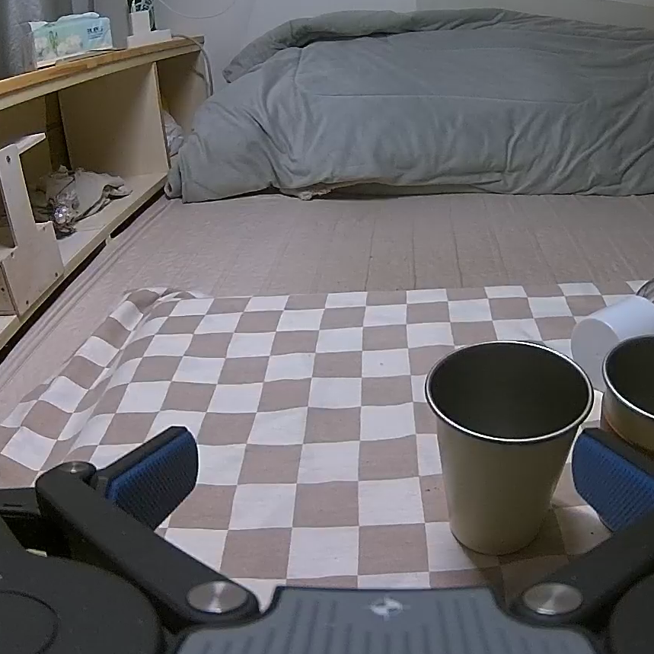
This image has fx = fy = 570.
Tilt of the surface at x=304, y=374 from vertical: 90 degrees
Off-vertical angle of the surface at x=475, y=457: 9 degrees
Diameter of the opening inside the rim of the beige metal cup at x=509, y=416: 8 cm
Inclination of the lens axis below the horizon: 31 degrees
